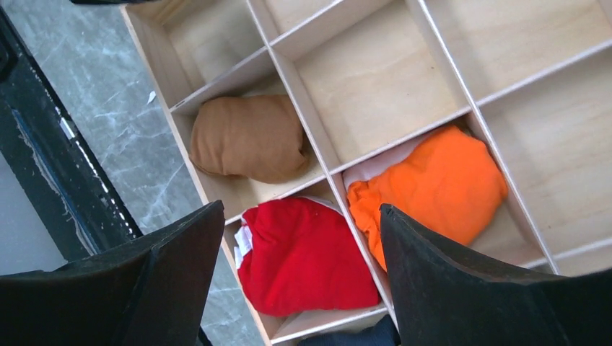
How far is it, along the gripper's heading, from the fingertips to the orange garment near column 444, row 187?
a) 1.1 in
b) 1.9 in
b) 1.9 in
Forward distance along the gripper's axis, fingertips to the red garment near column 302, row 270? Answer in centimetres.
1.5 cm
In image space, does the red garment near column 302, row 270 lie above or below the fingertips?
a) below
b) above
a) below
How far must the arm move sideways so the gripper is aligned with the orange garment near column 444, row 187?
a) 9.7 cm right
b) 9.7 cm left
a) 9.7 cm right
